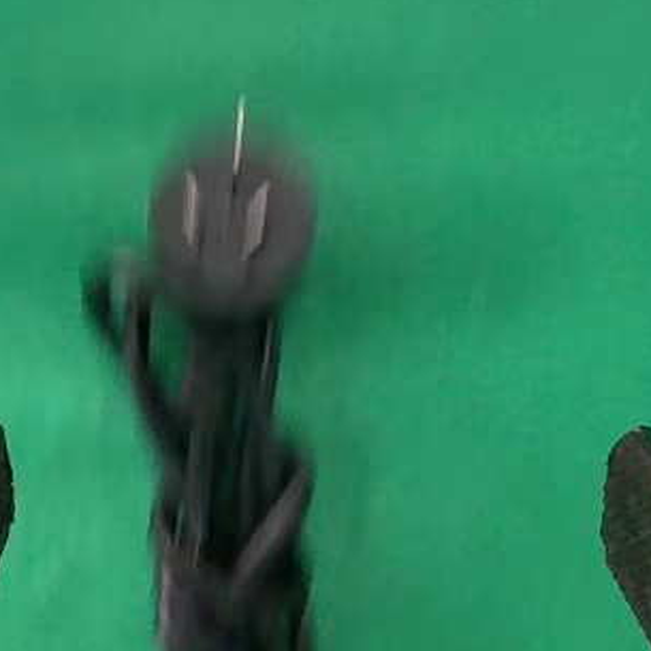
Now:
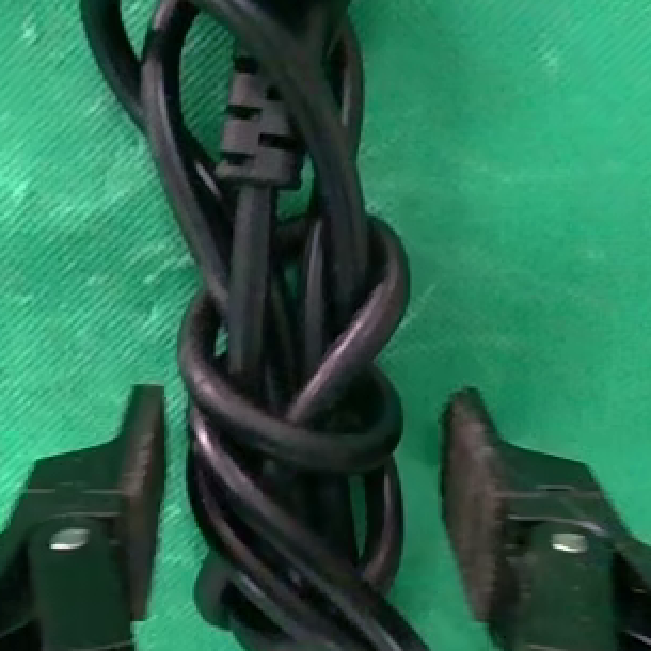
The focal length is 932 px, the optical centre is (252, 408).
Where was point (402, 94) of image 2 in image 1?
[402, 385]
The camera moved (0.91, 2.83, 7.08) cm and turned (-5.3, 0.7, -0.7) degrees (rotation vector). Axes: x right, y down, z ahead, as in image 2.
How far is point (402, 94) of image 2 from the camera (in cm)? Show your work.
In image 1: (402, 385)
Lens distortion: small
With the camera's turn undone = (402, 385) rotated by (5.3, -0.7, 0.7) degrees = (392, 300)
Disparity in y = 300 − 94 = 206 px
Pixels from centre = 300 − 408 = -108 px
Depth = (focal length × move down − pixels from centre × move ahead) ÷ disparity = (932 × 2.83 − (-108) × 7.08) ÷ 206 = (2637.56 − (-764.64)) ÷ 206 = 3402.2 ÷ 206 = 16.5 cm
